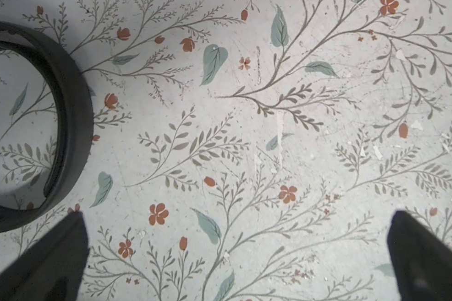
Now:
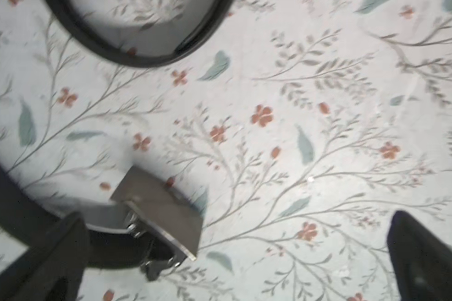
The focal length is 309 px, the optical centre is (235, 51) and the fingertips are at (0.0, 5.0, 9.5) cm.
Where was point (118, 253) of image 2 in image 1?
out of view
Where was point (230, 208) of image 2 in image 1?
out of view
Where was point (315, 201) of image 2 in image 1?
[240, 276]
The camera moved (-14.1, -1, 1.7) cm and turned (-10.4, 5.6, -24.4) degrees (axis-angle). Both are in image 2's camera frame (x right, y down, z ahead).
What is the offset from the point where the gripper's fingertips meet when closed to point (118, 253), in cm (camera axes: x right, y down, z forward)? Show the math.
In image 1: out of view, so can't triangulate
Estimated depth ≈ 21.2 cm
Right of the camera ≈ -8.0 cm
Down from the camera ≈ 13.0 cm
From the fingertips = (right, down, depth) − fingertips = (-8.0, 13.0, 21.2) − (0.0, 5.0, 9.5) = (-8.0, 8.0, 11.7) cm
Would the fingertips close on that exact spot? no
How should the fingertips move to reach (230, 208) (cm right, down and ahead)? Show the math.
In image 1: out of view, so can't triangulate
Estimated depth ≈ 24.0 cm
Right of the camera ≈ -0.4 cm
Down from the camera ≈ 11.5 cm
From the fingertips = (right, down, depth) − fingertips = (-0.4, 11.5, 24.0) − (0.0, 5.0, 9.5) = (-0.4, 6.5, 14.5) cm
Would the fingertips close on that exact spot? no
